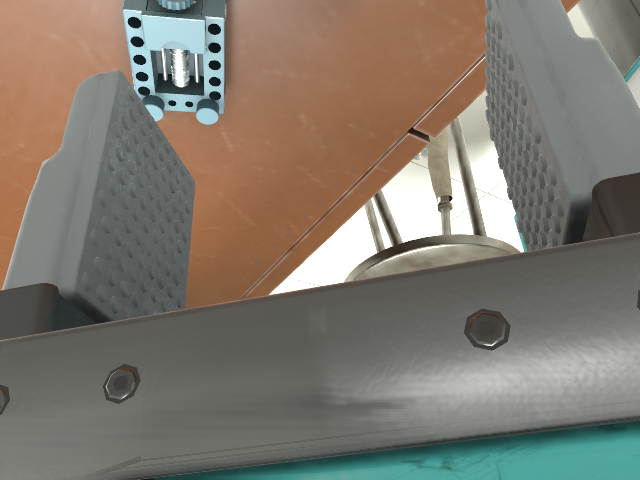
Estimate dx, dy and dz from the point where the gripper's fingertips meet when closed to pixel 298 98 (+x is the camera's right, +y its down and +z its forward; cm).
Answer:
(-1.1, -4.3, 17.9)

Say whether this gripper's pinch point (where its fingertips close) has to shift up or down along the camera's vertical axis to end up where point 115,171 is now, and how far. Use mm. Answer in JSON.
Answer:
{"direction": "down", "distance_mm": 19}

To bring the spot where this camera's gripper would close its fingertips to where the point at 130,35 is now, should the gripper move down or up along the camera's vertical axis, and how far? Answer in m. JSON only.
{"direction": "up", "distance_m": 0.056}

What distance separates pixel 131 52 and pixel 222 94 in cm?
4.5

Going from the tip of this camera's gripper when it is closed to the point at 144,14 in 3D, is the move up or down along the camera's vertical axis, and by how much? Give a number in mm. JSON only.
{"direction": "up", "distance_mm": 61}

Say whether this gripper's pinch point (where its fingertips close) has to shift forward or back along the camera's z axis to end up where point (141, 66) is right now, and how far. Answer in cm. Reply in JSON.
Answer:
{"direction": "forward", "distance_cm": 13.4}

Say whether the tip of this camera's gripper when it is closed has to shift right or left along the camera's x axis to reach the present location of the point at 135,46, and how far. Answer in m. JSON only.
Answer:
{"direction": "left", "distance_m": 0.080}

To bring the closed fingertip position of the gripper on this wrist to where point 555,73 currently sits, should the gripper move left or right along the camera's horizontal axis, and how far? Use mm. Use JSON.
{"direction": "right", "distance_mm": 37}

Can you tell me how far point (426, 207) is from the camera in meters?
2.058

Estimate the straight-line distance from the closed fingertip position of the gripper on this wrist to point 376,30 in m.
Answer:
0.164

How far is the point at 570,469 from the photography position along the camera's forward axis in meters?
0.053

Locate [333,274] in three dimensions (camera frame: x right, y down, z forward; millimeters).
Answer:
(56, 143, 2400)

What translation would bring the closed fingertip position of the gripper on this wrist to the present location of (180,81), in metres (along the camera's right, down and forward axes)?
(-0.066, -0.044, 0.148)

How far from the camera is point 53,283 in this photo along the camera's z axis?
9.0cm

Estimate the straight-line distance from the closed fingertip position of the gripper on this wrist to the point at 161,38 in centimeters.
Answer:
14.7

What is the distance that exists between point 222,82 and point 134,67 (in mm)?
40

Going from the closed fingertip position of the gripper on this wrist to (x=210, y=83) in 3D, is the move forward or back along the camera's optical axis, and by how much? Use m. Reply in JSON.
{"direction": "forward", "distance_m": 0.146}

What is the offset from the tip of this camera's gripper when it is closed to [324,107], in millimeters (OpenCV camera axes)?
(3, -40, 185)

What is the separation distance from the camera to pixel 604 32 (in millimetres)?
778

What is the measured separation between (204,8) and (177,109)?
5.5 cm
